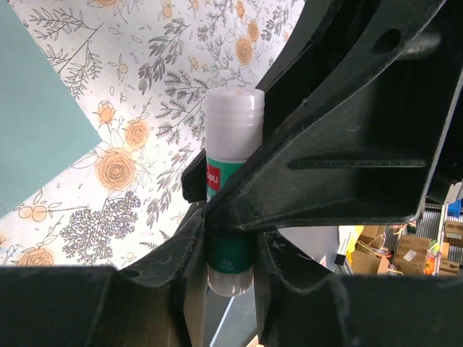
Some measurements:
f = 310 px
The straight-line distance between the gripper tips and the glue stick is 2.7 inches.
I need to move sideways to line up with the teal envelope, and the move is 6.5 inches left.
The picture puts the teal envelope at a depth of 8.8 inches.
